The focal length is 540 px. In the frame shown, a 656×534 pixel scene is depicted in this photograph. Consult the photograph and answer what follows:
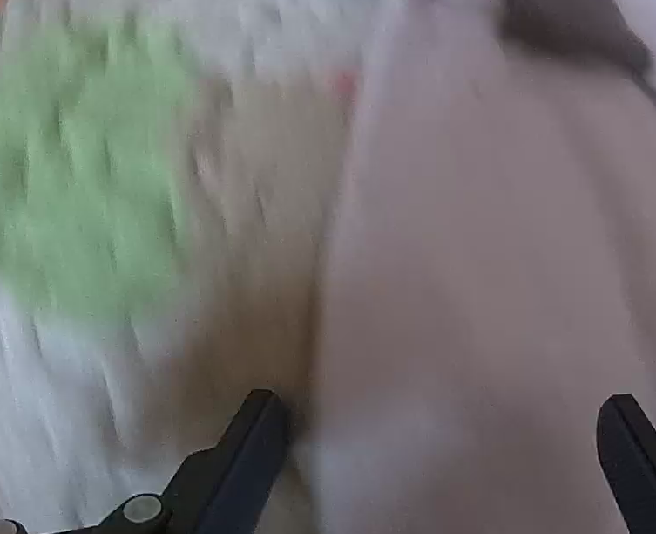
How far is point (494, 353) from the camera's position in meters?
0.136

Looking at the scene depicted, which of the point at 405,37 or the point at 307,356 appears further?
the point at 405,37

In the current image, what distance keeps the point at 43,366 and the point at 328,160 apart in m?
0.095

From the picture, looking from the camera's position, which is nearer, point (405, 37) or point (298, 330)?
point (298, 330)

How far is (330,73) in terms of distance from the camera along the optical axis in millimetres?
171

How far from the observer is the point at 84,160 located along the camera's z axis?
134mm

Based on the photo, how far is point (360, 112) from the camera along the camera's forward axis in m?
0.165

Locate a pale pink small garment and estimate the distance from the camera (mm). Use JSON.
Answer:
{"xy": [537, 215], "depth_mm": 162}

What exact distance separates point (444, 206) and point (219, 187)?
0.213 feet

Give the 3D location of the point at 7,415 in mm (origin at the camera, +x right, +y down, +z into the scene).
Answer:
(-77, 34, 107)

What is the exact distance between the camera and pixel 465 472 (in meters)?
0.122

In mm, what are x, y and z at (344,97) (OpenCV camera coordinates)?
(4, -54, 167)

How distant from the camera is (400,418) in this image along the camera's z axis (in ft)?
0.408

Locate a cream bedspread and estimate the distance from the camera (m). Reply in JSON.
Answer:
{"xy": [58, 163], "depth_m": 0.132}

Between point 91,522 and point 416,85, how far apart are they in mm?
165

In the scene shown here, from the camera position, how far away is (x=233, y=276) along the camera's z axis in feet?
0.430

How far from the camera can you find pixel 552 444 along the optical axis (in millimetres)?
128

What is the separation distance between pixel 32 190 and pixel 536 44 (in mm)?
201

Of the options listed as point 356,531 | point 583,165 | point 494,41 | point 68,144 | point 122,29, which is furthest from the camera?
point 494,41
